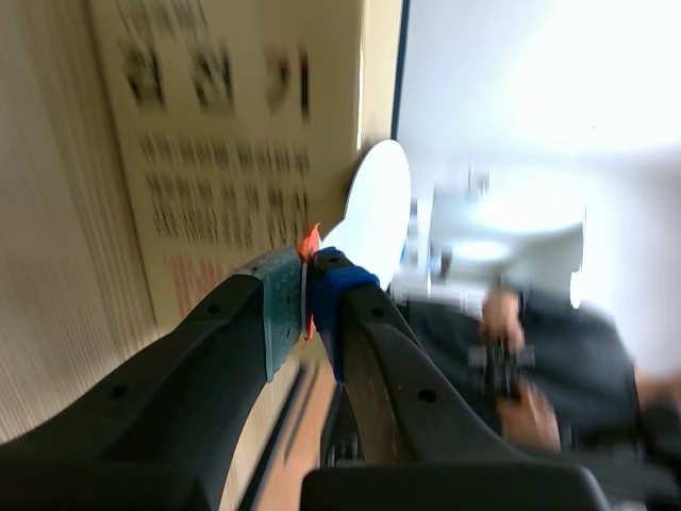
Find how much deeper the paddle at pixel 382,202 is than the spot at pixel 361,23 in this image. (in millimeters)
With the spot at pixel 361,23 set to zero depth, the paddle at pixel 382,202 sits at 31mm.
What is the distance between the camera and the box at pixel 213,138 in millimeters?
In this image, the depth of the box at pixel 213,138 is roughly 161mm.
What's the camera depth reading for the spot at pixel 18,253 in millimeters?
The z-distance from the camera to the spot at pixel 18,253 is 141mm.
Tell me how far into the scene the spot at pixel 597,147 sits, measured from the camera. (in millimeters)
In camera coordinates, the spot at pixel 597,147 has a depth of 2104mm.
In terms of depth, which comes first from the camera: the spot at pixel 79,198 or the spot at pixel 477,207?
Between the spot at pixel 477,207 and the spot at pixel 79,198, the nearer to the camera turns out to be the spot at pixel 79,198.
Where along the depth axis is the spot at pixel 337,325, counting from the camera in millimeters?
The estimated depth of the spot at pixel 337,325 from the camera is 91mm.
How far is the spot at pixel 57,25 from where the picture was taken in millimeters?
By my estimate, the spot at pixel 57,25 is 143mm from the camera.
